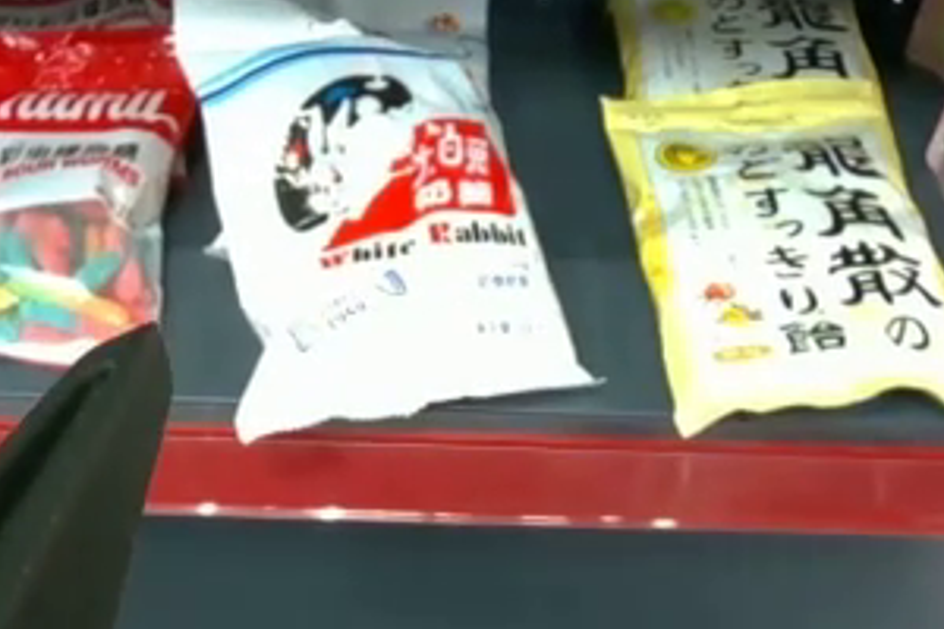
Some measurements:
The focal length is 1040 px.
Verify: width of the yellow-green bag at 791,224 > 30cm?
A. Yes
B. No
B. No
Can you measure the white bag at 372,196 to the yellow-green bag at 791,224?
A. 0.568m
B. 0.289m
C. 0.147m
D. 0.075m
C. 0.147m
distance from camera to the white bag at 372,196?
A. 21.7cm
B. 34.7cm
B. 34.7cm
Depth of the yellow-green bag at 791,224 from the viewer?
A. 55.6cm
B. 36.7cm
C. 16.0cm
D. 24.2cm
B. 36.7cm
